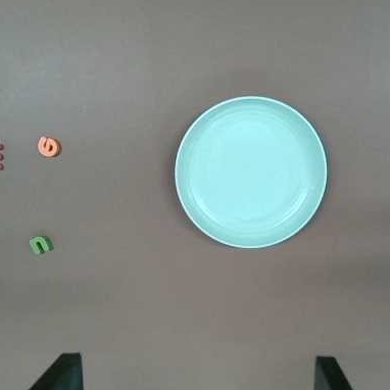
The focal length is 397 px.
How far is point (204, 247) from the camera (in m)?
0.57
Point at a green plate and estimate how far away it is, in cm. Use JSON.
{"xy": [250, 171], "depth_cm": 53.6}
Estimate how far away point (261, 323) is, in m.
0.59
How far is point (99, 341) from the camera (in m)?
0.60
